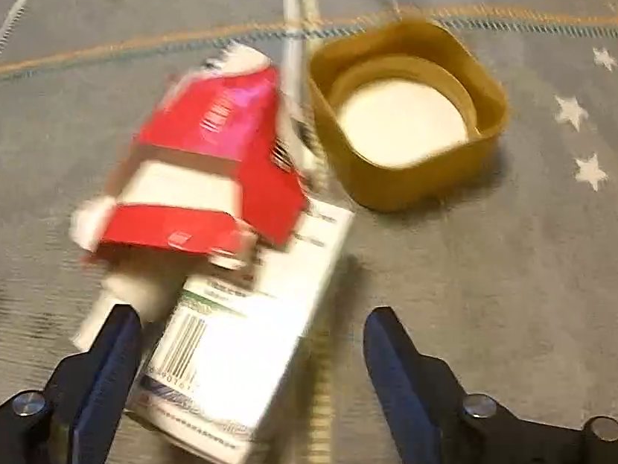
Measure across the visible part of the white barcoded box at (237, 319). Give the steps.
Real span ≈ 3.4 cm
Opposite edges: (181, 298), (304, 345)
Span in pixels = √((304 − 181)² + (345 − 298)²) = 132 px
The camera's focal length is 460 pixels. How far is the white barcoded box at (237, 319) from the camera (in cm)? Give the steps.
Distance = focal length × real span ÷ span in pixels = 460 × 3.4 ÷ 132 = 11.8 cm
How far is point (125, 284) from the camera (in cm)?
13.4
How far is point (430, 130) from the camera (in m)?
0.167
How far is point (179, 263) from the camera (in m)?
0.131
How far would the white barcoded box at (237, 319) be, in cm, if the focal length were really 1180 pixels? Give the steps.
Distance = focal length × real span ÷ span in pixels = 1180 × 3.4 ÷ 132 = 30.4 cm
